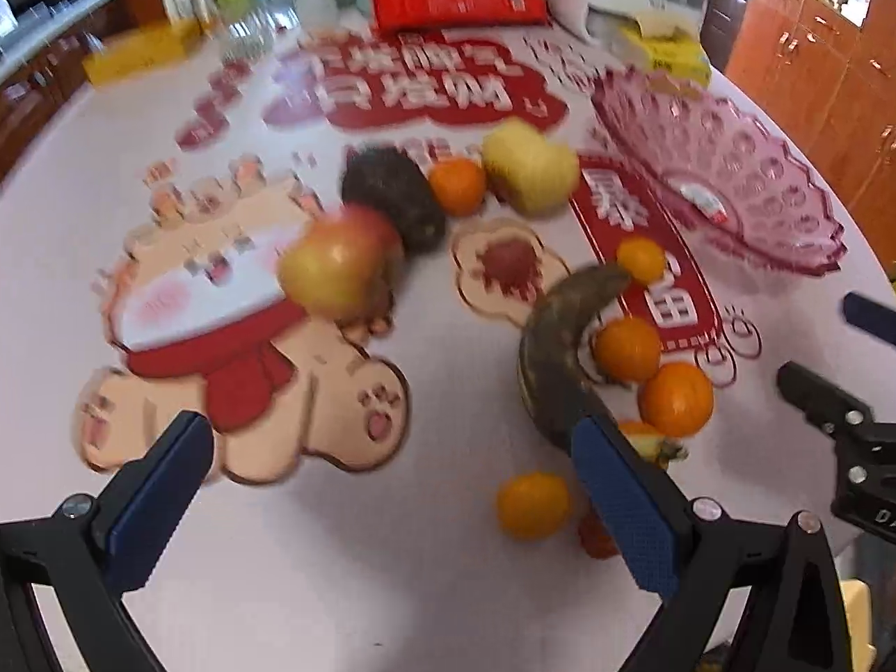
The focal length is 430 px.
the apple at pixel (338, 270) est. width	55 mm.
viewer distance to the small orange at pixel (677, 399)	182 mm.
